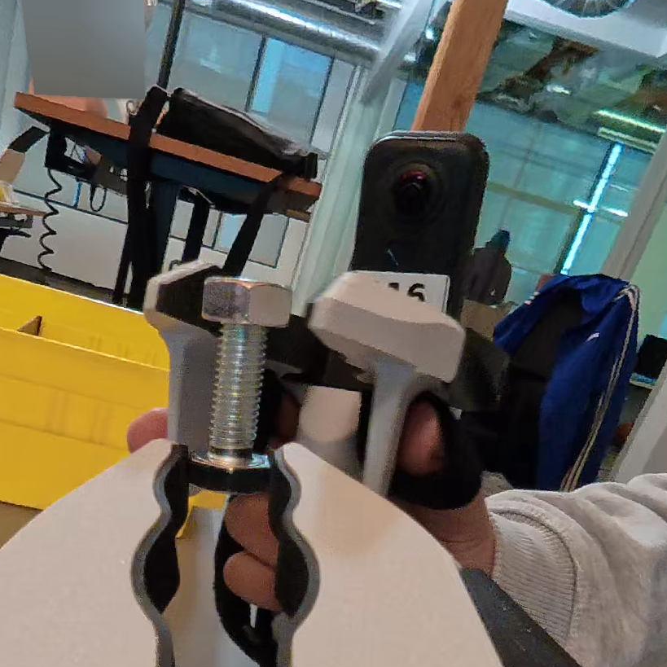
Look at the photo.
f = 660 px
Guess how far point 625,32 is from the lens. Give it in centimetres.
436.3 centimetres.
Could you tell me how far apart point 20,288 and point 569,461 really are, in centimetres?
201.4 centimetres.
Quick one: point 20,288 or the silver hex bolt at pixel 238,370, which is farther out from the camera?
Point 20,288.
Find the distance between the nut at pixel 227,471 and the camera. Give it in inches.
5.0 inches.
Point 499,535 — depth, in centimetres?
29.1 centimetres.
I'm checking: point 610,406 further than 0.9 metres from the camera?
Yes.
